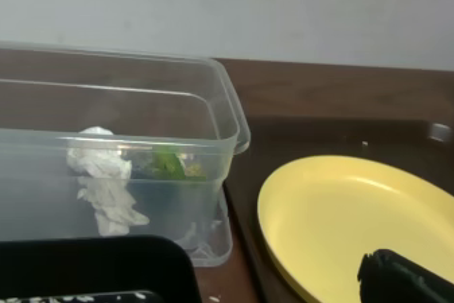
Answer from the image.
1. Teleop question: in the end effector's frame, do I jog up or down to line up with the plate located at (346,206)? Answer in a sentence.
To aim directly at the plate located at (346,206), the end effector must shift, in its own frame, down.
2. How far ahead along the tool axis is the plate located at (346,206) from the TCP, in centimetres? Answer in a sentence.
The remaining forward travel before the fingers are even with the plate located at (346,206) is 22.6 centimetres.
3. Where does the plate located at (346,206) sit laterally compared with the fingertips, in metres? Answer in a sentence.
Centering the tool tip on the plate located at (346,206) calls for a sideways translation of 0.151 metres right.
